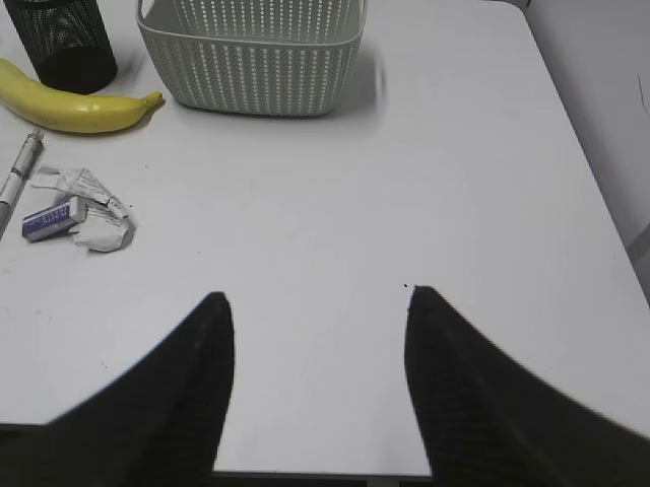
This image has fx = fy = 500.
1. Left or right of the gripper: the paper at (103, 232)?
Left, that's it.
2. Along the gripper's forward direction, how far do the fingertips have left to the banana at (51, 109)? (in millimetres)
359 mm ahead.
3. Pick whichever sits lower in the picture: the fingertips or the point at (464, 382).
In the picture, the point at (464, 382) appears lower than the fingertips.
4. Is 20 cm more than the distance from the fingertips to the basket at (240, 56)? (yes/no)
no
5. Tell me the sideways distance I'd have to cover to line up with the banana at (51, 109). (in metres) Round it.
Probably 0.24 m left.
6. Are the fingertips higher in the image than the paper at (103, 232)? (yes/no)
No.
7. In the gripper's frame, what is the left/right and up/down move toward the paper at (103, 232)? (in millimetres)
You'd move 170 mm left and 97 mm down.
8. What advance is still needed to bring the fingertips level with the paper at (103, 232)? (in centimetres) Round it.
About 27 cm.
